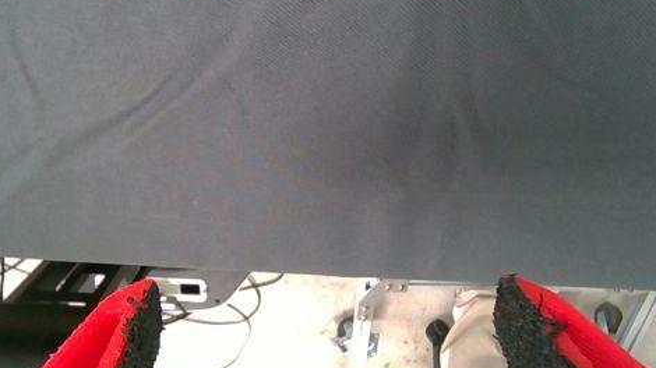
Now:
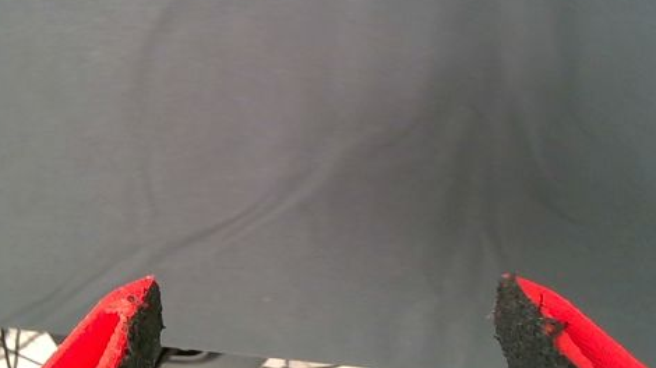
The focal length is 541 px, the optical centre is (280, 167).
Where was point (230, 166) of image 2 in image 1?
[124, 34]
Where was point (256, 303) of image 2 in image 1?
[183, 207]
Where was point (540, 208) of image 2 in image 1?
[531, 69]
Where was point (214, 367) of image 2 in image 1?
[204, 273]
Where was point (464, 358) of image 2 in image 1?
[437, 260]
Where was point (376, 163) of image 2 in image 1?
[312, 19]
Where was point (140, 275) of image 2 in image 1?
[39, 181]
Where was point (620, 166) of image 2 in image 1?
[639, 5]
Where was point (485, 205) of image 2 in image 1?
[458, 69]
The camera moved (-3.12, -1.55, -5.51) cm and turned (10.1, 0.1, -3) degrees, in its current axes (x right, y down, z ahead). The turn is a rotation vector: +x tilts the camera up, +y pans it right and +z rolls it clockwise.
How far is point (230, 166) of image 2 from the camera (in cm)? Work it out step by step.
In image 1: (124, 34)
Lens distortion: small
With the camera's turn undone = (124, 34) rotated by (-10.1, -0.1, 3) degrees = (132, 124)
Parallax in x = 132 − 230 = -98 px
Pixels from centre = 132 − 280 = -148 px
Depth = (focal length × move right − pixels from centre × move ahead) ÷ parallax = (541 × (-3.12) − (-148) × (-5.51)) ÷ (-98) = (-1687.92 − 815.48) ÷ (-98) = -2503.4 ÷ (-98) = 25.5 cm
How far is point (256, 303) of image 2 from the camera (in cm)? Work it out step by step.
In image 1: (183, 207)
Lens distortion: small
With the camera's turn undone = (183, 207) rotated by (-10.1, -0.1, 3) degrees = (175, 300)
Parallax in x = 175 − 256 = -81 px
Pixels from centre = 175 − 280 = -105 px
Depth = (focal length × move right − pixels from centre × move ahead) ÷ parallax = (541 × (-3.12) − (-105) × (-5.51)) ÷ (-81) = (-1687.92 − 578.55) ÷ (-81) = -2266.47 ÷ (-81) = 28.0 cm
